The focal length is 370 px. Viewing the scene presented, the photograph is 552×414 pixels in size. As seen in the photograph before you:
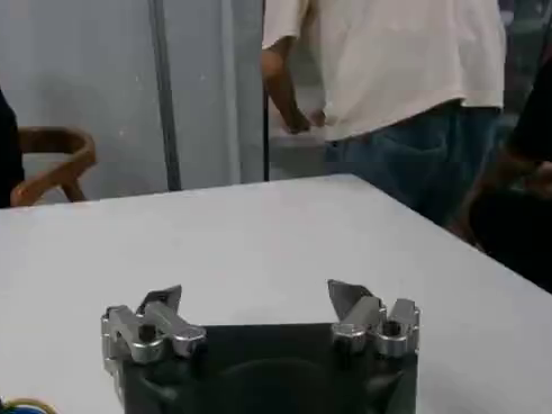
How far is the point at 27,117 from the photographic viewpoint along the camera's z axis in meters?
1.571

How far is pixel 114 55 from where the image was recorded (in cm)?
159.4

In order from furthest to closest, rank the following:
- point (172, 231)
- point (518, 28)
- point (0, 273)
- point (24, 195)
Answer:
point (518, 28) → point (24, 195) → point (172, 231) → point (0, 273)

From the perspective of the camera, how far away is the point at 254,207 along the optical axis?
54.9 centimetres

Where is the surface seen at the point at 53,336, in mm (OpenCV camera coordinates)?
(-184, 107, 291)

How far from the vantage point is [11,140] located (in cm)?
101.1

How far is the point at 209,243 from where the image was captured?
44.4cm

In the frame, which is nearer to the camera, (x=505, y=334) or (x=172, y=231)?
(x=505, y=334)

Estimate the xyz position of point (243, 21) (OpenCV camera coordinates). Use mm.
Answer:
(-122, -679, 1373)

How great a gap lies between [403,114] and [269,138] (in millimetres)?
570

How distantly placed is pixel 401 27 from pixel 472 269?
43.5 cm

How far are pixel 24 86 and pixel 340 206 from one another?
161.8cm

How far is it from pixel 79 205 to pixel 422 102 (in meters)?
0.579

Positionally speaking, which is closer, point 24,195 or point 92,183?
point 24,195

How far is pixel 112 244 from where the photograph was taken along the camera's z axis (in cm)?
43.7

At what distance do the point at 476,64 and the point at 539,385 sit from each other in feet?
1.803

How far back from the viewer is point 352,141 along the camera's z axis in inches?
28.32

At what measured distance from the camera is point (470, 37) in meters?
0.642

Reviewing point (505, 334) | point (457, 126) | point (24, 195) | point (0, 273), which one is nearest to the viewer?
point (505, 334)

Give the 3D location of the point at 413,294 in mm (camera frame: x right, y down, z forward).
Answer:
(128, 82, 358)

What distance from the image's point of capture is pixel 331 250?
43.4cm

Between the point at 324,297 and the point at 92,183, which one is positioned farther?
the point at 92,183

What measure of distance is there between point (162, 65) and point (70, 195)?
87.0cm
